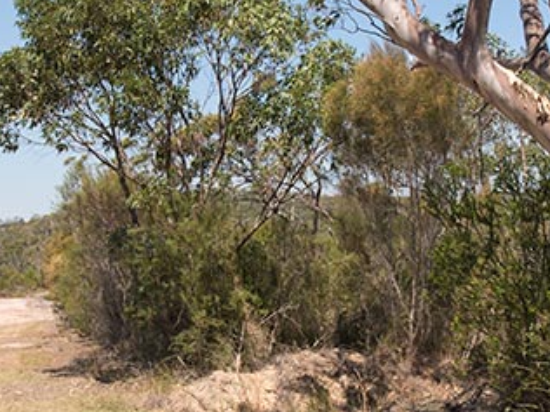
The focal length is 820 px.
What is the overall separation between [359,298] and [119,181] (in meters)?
5.71

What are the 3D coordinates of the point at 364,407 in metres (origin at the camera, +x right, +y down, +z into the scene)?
(1.03, 2.34, 9.37)

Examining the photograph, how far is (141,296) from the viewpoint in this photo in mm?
13054

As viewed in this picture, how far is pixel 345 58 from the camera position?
12.6m

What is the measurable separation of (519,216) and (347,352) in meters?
4.76

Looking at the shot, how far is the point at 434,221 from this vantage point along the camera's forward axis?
10.4m

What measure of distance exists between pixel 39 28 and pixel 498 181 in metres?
8.26

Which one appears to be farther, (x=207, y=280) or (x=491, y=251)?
(x=207, y=280)

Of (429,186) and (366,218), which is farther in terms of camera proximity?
(366,218)

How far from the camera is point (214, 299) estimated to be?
1169cm

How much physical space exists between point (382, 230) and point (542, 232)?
13.9ft

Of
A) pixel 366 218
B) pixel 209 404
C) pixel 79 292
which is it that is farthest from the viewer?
pixel 79 292

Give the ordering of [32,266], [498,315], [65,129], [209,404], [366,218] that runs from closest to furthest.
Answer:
[498,315] → [209,404] → [366,218] → [65,129] → [32,266]

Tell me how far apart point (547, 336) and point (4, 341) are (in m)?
18.2

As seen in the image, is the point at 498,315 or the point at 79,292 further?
the point at 79,292

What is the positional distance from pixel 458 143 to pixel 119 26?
5.67 m

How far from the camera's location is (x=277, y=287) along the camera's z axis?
12.1 meters

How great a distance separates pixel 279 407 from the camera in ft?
31.5

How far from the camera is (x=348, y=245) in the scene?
12.0 m

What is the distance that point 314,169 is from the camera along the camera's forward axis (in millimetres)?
12427

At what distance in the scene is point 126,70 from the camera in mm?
12688

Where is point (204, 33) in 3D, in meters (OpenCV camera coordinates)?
(-1.09, -2.63, 12.67)

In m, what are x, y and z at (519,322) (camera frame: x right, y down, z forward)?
(2.07, 0.99, 6.94)
